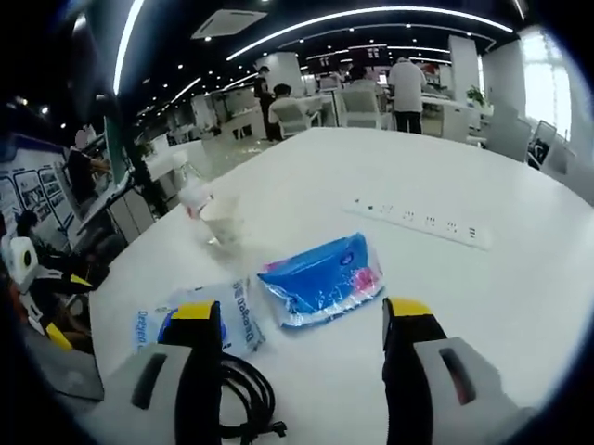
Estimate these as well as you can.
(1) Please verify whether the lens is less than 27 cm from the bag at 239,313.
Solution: yes
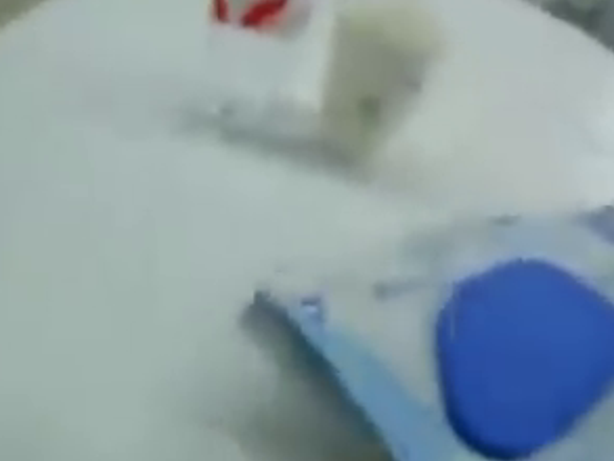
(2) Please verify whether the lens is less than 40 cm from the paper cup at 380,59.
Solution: yes
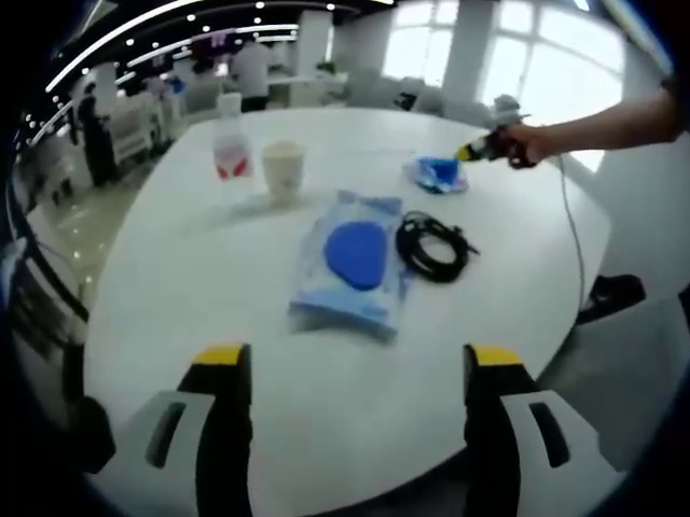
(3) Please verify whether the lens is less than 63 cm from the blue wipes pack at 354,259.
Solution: yes
